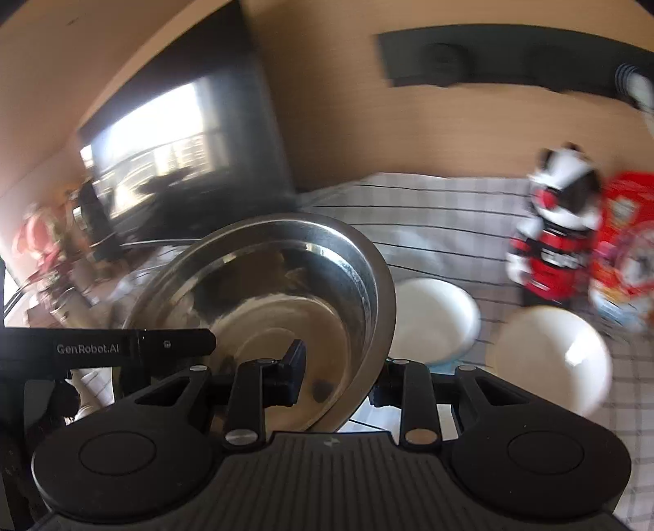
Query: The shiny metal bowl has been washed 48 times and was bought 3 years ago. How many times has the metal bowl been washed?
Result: 48 times
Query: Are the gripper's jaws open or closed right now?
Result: They are open.
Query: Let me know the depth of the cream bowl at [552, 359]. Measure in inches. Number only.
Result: 11.8
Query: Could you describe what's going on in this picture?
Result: A black robotic gripper is in front of a shiny metal bowl on a surface covered with a white cloth with dark grid lines. Two pale bowls sit to the right, near a panda figure in red and a red package. A dark, reflective screen stands at the back left, and a black strip with round knobs is fixed to the light brown surface behind.
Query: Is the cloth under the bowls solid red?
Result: No, it is white with dark grid lines.
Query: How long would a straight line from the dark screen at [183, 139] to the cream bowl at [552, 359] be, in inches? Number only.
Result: 26.8
